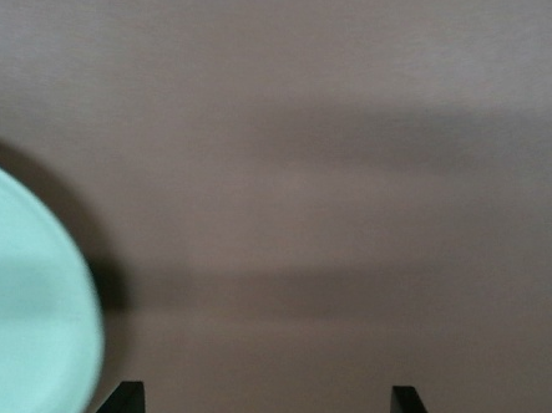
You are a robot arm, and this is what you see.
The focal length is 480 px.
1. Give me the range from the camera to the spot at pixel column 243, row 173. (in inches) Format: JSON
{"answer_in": 10.2}
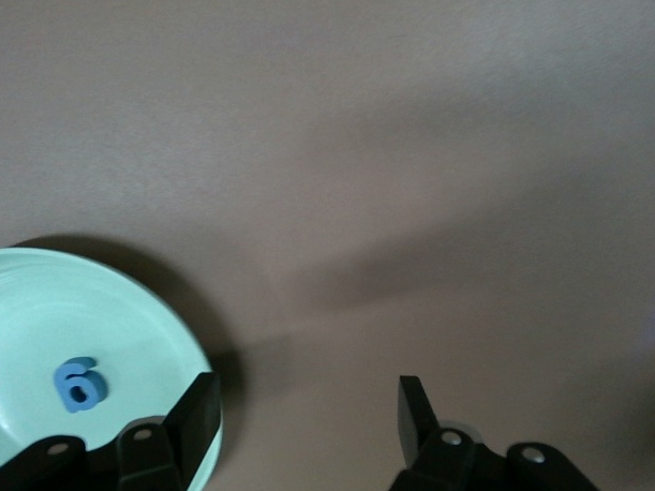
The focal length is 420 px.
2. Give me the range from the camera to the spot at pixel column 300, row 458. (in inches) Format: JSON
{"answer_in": 11.0}
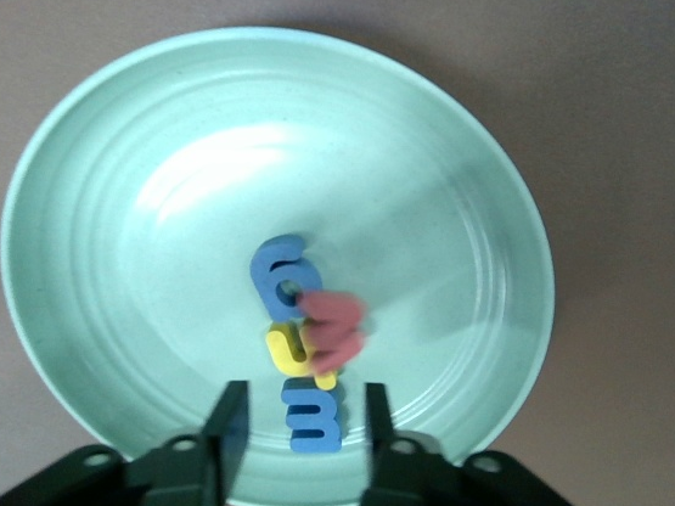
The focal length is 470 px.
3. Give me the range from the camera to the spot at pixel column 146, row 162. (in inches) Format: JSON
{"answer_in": 6.8}
